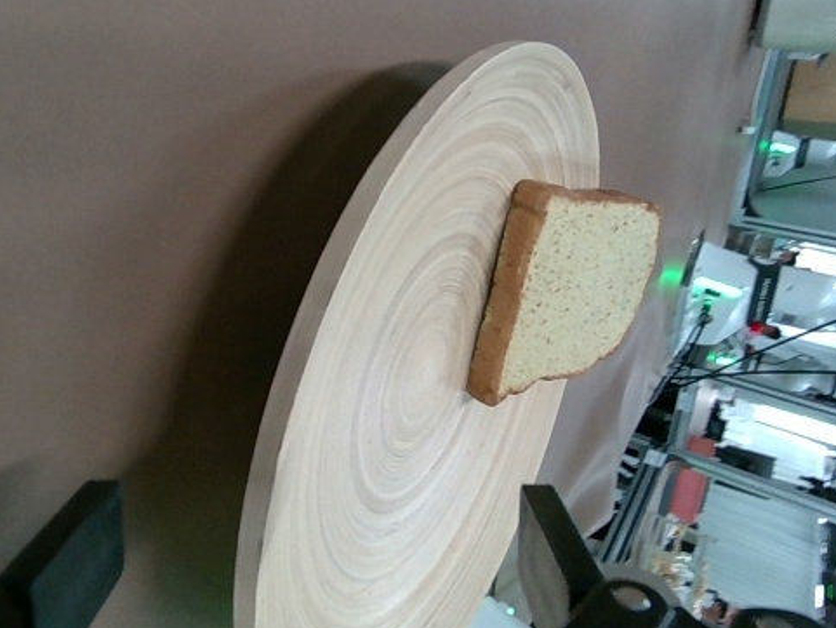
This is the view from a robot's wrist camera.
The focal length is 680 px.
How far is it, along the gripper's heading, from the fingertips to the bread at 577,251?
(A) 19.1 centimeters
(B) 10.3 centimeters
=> (A) 19.1 centimeters
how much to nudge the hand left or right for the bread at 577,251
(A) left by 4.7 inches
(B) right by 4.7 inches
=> (B) right by 4.7 inches
